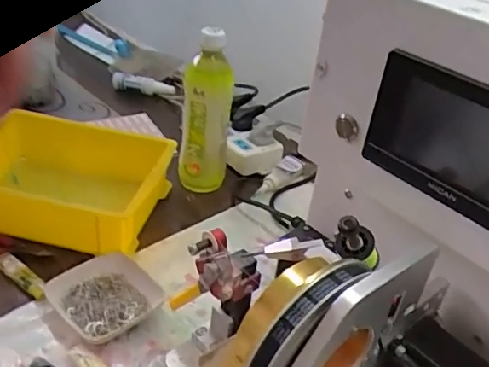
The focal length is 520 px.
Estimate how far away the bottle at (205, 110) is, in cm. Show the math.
Opposite edges: (212, 26), (201, 192)
Real size ≈ 22.5 cm
Apparent size = √((212 - 201)² + (192 - 26)²) = 166 px
Distance from the camera = focal length × real size / apparent size = 520 × 22.5 / 166 = 70.5 cm
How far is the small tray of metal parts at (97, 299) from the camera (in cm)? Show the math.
Opposite edges: (68, 324), (140, 266)
Real size ≈ 9.7 cm
Apparent size = √((140 - 68)² + (324 - 266)²) = 92 px
Distance from the camera = focal length × real size / apparent size = 520 × 9.7 / 92 = 54.8 cm
